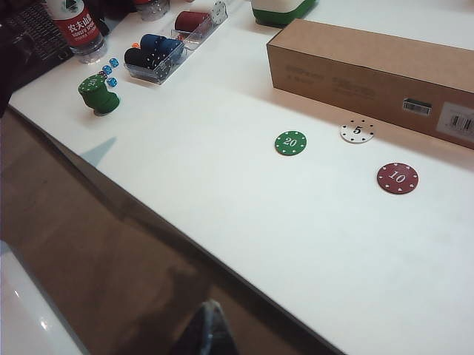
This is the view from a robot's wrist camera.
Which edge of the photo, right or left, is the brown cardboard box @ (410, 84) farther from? left
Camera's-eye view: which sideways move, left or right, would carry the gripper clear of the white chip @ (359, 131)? left
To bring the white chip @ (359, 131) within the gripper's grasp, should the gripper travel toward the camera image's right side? yes
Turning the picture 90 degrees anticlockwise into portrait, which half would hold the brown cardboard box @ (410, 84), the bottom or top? top
